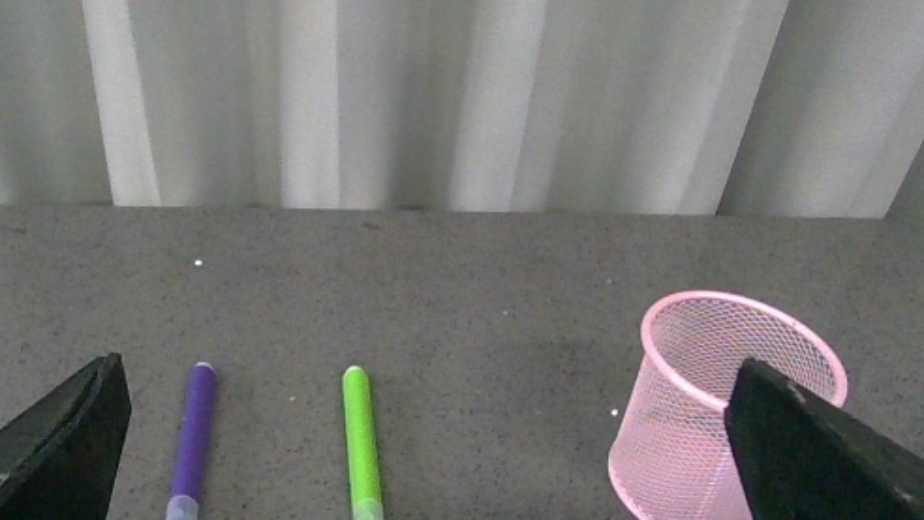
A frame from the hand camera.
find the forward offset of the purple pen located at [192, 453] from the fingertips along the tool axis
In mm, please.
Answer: Roughly 212 mm.
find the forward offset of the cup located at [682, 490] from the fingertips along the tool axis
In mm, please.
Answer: Roughly 171 mm.
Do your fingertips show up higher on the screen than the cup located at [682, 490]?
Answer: Yes.
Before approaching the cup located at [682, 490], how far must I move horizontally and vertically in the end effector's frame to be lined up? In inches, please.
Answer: 5.9 in right and 8.6 in down.
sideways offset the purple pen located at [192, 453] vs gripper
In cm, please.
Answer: 9.6 cm left.
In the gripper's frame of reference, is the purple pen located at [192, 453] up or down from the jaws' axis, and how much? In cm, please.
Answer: 23.6 cm down.
